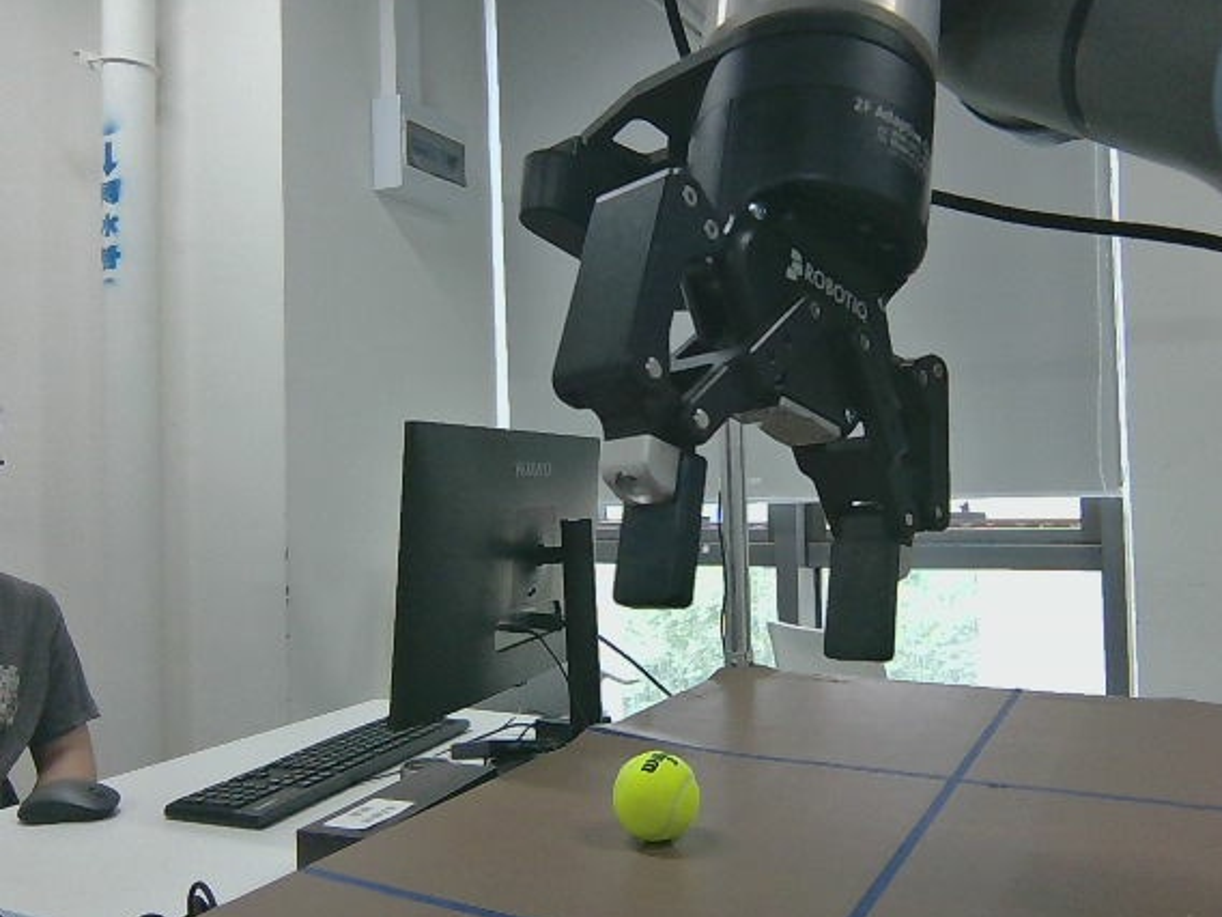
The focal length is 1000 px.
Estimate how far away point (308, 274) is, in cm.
239.4
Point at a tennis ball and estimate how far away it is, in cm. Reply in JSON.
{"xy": [657, 786], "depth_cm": 76.5}
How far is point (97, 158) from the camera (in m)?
2.563
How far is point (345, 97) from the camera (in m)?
2.538
